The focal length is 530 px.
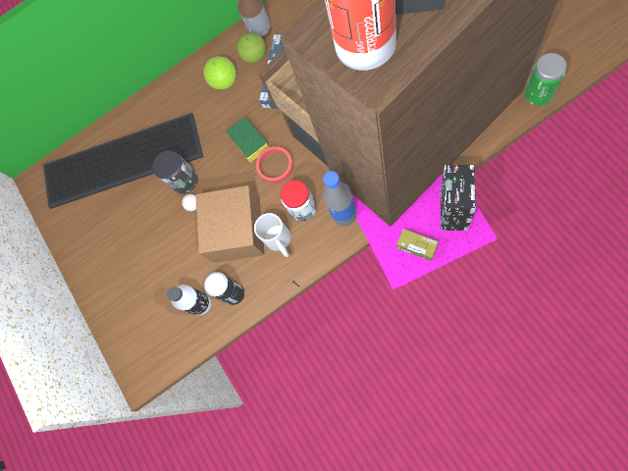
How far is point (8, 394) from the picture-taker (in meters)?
2.212

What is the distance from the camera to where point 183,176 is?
1.279 metres

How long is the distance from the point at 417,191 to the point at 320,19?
517 mm

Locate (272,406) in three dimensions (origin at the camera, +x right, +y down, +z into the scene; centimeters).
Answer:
(-15.8, 65.0, 201.8)

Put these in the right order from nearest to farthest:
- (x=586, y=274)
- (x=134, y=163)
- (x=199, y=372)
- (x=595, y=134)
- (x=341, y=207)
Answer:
(x=341, y=207)
(x=134, y=163)
(x=199, y=372)
(x=586, y=274)
(x=595, y=134)

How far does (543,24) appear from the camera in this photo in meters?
1.009

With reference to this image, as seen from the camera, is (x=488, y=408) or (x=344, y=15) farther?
(x=488, y=408)

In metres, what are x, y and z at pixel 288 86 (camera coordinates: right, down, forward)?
(-0.056, -0.331, 1.184)

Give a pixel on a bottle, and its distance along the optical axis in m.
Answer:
(189, 299), 1.156 m

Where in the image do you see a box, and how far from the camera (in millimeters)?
(229,224), 1205 millimeters

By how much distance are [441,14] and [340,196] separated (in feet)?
1.433

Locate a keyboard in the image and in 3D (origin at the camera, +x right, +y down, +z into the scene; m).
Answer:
[119, 160], at (-0.511, -0.197, 1.397)

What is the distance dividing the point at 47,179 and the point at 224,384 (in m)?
0.975

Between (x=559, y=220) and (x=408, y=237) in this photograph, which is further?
(x=559, y=220)

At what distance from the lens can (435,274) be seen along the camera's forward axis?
2.048 m

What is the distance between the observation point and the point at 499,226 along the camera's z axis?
2.056 meters

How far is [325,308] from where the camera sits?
2.085m

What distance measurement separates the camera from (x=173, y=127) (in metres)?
1.397

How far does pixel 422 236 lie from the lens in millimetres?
1183

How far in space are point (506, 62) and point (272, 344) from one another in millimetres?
1416
